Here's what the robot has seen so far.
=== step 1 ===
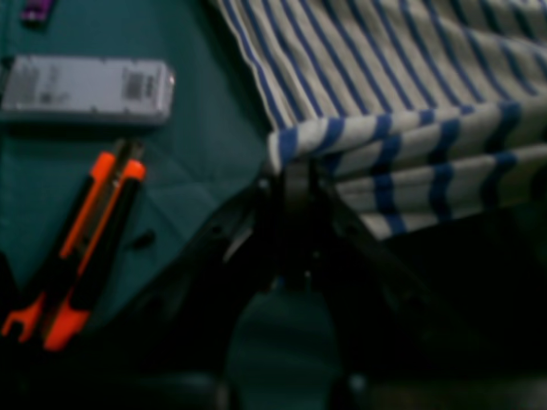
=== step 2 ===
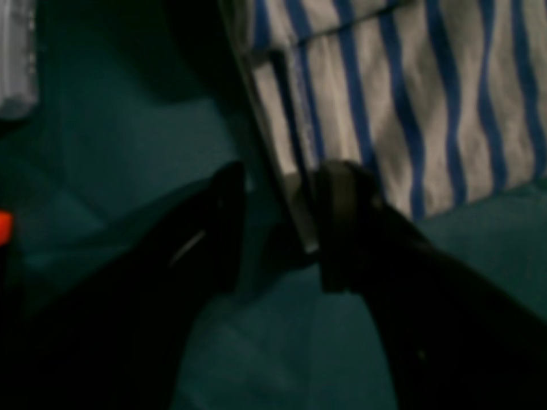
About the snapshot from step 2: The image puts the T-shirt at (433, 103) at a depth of 11.6 cm.
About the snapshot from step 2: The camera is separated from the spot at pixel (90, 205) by 12.0 cm.
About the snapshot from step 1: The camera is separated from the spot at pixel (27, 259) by 21.7 cm.
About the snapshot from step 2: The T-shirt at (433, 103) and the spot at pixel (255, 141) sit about 7.1 cm from each other.
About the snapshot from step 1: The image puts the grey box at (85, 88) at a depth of 22.9 cm.
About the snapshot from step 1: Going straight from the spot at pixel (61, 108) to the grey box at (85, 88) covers 2.2 cm.
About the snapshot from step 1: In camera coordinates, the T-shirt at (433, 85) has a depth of 21.0 cm.
